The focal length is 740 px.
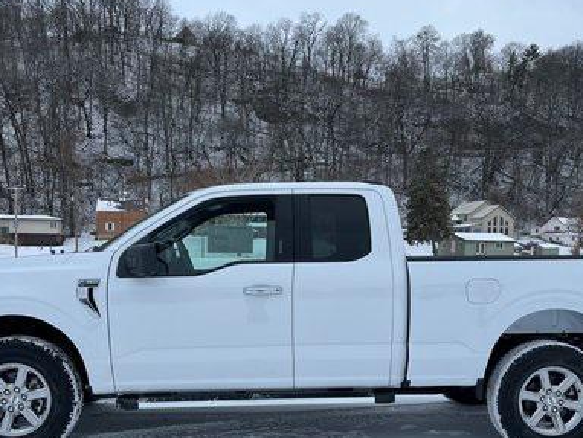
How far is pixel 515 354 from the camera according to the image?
5.21m

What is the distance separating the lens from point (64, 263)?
207 inches

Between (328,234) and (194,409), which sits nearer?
(328,234)

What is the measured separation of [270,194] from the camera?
5.38 metres

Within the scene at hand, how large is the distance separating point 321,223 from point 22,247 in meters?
64.2

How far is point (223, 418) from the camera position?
611 cm

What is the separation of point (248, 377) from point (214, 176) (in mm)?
47809

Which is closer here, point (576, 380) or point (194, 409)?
point (576, 380)

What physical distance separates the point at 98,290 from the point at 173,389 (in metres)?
0.87

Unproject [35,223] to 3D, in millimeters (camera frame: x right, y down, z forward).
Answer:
(-25133, 472, 72987)

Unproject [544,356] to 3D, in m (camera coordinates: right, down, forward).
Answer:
(1.81, 0.98, 5.18)

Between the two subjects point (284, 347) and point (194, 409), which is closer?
point (284, 347)

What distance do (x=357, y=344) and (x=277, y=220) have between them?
1.06m

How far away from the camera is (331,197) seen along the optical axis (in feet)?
17.7

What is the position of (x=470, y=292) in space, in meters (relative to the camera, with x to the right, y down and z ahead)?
(1.29, 0.52, 5.24)

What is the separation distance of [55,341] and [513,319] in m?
3.32

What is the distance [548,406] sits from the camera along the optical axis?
17.0 ft

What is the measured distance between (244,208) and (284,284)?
2.16 feet

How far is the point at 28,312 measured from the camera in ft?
16.8

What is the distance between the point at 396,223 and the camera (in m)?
5.36

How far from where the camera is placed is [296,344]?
512cm
